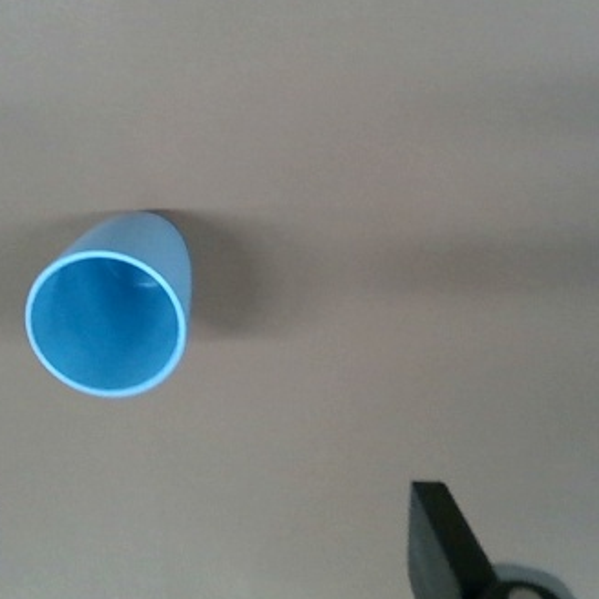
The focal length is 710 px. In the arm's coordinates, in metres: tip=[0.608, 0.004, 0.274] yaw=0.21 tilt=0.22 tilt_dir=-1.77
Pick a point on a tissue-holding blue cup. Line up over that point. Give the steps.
Tissue-holding blue cup: at (110, 302)
Going straight down, the gripper lands at: (272, 195)
Gap right in the image ≈ -0.097 m
Gap up in the image ≈ -0.060 m
Image right, in the arm's axes = (cos(yaw), sin(yaw)) = (cos(0.21), sin(0.21)) = (0.978, 0.208)
Image up, in the arm's axes = (-sin(yaw), cos(yaw)) = (-0.208, 0.978)
Move = gap right × image right + gap up × image up = -0.097 × (0.978, 0.208) + (-0.060) × (-0.208, 0.978) = (-0.082, -0.079) m
Target = tip + move = (0.608, 0.004) + (-0.082, -0.079) = (0.526, -0.075) m
Distance to move = √((-0.082)² + (-0.079)²) = 0.114 m
Lined up before moving (within 0.02 m)? 0.114 ≥ 0.02, so no
